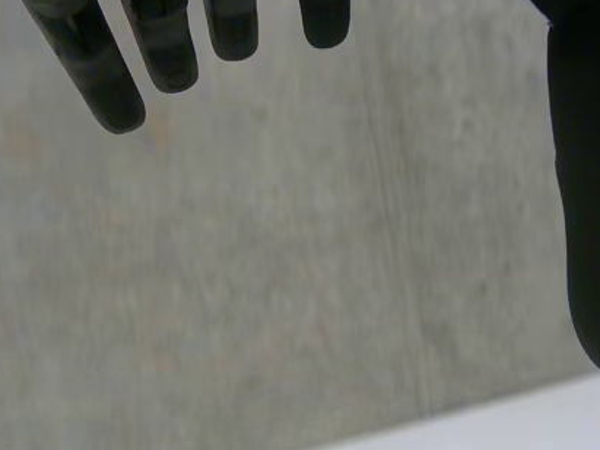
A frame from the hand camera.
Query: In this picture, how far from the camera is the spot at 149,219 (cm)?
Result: approximately 65 centimetres
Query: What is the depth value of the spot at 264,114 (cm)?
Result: approximately 66 centimetres
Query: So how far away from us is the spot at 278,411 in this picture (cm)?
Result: approximately 68 centimetres
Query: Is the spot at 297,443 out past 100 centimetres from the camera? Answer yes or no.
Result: no
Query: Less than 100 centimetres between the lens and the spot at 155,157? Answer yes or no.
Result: yes
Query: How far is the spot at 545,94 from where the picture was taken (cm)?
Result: approximately 71 centimetres
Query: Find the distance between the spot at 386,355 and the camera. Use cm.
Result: approximately 69 centimetres
